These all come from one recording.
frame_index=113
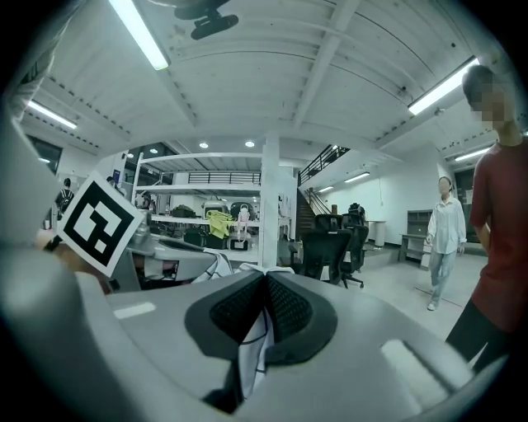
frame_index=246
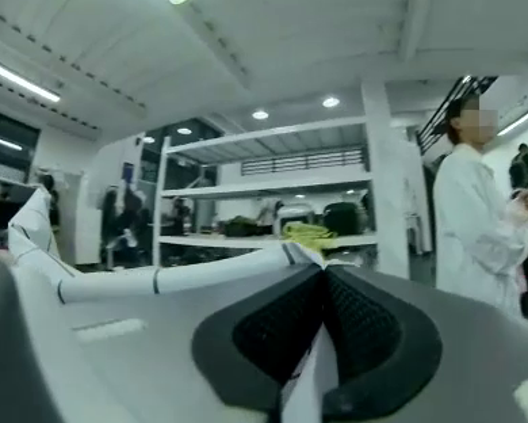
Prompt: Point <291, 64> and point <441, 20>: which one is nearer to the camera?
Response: point <441, 20>

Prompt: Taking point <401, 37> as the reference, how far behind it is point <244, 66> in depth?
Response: about 2.7 feet

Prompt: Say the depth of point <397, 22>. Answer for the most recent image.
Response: about 3.4 feet

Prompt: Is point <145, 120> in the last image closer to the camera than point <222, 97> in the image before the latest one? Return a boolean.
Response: false

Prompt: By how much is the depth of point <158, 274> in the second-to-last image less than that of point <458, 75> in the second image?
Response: 3.5 feet

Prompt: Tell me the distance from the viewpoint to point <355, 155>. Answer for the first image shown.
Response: about 9.0 feet

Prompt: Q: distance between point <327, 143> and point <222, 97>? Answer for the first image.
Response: about 6.5 feet

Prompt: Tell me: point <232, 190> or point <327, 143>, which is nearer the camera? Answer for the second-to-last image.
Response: point <232, 190>

